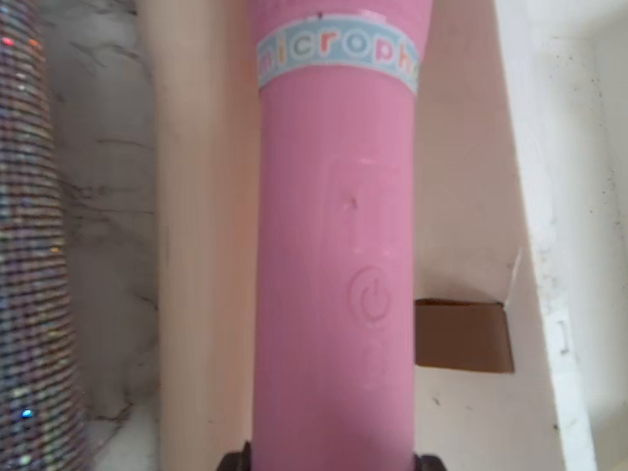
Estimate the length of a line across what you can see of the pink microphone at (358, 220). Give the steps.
Physical size ≈ 2.9 cm
Edges: (259, 220), (413, 220)
Apparent size = 413 - 259 = 154 px
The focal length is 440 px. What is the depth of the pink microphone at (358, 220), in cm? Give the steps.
Depth = focal length × physical size / apparent size = 440 × 2.9 / 154 = 8.3 cm
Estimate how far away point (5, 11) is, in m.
0.097
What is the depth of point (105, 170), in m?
0.137
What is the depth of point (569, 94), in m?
0.235
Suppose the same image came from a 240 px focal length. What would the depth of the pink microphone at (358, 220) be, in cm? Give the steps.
Depth = focal length × physical size / apparent size = 240 × 2.9 / 154 = 4.5 cm
